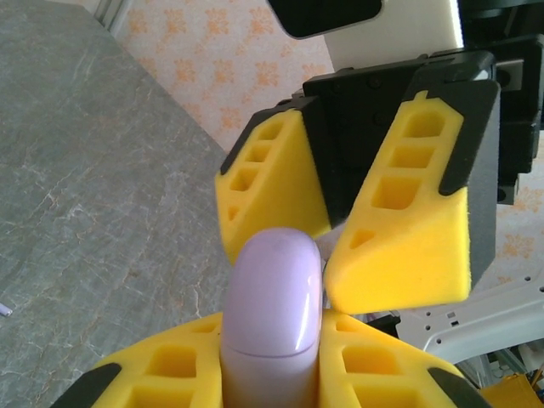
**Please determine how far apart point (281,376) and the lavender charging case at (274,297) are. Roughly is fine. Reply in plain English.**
The straight-line distance between point (281,376) and the lavender charging case at (274,297) is 14mm.

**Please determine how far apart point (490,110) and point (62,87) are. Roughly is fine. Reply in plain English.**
The straight-line distance between point (490,110) and point (62,87) is 568mm.

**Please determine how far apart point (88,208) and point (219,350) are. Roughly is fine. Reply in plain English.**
The straight-line distance between point (88,208) and point (219,350) is 397mm.

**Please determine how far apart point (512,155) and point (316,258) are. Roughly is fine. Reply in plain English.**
The straight-line distance between point (512,155) and point (316,258) is 96mm.

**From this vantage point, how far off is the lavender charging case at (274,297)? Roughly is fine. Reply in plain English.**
The lavender charging case at (274,297) has a depth from the camera of 64mm.

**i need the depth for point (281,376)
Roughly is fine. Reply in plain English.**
Relative to the camera, point (281,376) sits at a depth of 61mm.

